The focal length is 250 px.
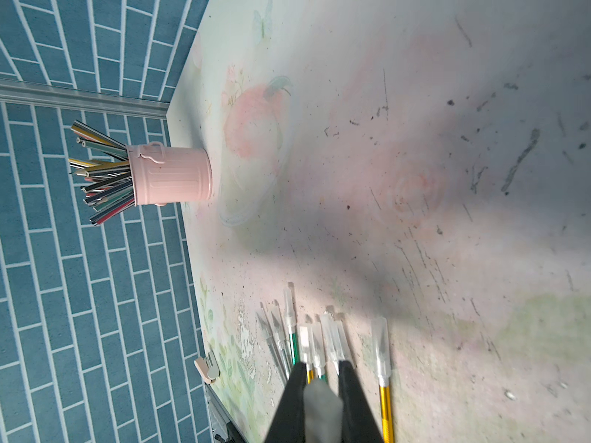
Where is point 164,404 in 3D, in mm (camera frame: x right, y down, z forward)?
(-351, 460, 690)

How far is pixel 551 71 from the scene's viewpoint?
98mm

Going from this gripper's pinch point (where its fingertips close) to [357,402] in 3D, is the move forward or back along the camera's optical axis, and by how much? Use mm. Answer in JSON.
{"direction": "back", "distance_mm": 24}

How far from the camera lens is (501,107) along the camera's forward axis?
113mm

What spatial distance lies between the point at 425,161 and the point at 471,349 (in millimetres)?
106

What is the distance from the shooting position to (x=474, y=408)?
136 mm

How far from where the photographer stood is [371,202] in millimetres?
182

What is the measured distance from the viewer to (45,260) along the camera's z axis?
59.5 cm

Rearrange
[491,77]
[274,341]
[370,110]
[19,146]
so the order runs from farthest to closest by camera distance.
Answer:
[19,146] → [274,341] → [370,110] → [491,77]

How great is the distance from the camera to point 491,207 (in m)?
0.12

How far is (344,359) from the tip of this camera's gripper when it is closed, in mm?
138

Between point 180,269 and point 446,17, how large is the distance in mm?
767

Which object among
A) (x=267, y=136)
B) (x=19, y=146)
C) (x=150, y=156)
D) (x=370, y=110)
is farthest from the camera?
(x=19, y=146)

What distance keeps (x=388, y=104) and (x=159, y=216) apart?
70.9 cm

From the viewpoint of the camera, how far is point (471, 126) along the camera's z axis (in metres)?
0.12

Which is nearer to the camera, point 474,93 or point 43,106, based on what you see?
point 474,93

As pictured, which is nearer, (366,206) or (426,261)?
(426,261)

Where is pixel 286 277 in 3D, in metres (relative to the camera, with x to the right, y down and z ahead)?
(-0.009, 0.063, 0.295)

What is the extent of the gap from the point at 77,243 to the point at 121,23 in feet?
1.48

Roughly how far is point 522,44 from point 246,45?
28.0 cm

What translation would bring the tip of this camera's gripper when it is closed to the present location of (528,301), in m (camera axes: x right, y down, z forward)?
(0.105, -0.017, 0.018)

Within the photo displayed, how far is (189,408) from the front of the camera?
722 millimetres

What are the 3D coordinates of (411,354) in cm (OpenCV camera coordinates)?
(8.3, 8.8, 16.8)

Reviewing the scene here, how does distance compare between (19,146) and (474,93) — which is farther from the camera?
(19,146)

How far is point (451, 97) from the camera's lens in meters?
0.13

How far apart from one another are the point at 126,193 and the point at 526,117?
462 millimetres

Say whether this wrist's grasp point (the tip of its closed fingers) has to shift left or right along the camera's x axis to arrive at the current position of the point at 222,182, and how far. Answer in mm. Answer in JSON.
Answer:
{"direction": "left", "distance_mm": 127}
